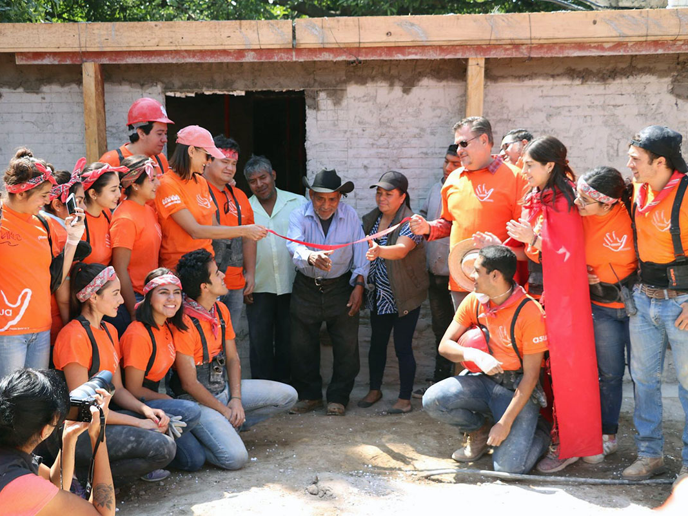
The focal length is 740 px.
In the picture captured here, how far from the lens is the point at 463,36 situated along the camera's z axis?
5.85 metres

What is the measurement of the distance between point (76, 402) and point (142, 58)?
386cm

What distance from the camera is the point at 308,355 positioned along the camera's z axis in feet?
19.7

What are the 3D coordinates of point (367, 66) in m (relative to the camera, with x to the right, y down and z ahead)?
(0.20, -1.63, 6.32)

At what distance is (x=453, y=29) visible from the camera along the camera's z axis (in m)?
5.84

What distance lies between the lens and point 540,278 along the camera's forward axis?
4.94m

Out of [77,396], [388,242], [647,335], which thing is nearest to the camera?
[77,396]

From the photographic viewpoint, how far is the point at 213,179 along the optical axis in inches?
221

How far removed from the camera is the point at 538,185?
15.5ft

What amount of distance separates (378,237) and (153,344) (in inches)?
80.1

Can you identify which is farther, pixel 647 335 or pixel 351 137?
pixel 351 137

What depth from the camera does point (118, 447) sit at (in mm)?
4134

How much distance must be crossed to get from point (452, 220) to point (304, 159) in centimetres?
555

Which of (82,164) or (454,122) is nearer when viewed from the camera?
(82,164)

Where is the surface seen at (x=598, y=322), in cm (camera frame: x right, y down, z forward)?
(162, 41, 471)

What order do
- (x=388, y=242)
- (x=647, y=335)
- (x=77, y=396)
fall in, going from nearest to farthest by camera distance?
1. (x=77, y=396)
2. (x=647, y=335)
3. (x=388, y=242)

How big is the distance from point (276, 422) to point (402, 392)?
3.45 ft

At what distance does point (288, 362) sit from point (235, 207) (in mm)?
1480

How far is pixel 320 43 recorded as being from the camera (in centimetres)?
590

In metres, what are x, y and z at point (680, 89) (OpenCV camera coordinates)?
(2.81, -1.41, 6.21)

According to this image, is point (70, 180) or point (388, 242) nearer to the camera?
point (70, 180)

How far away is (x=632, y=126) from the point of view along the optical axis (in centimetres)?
624

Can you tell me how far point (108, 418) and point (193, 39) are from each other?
3180 mm
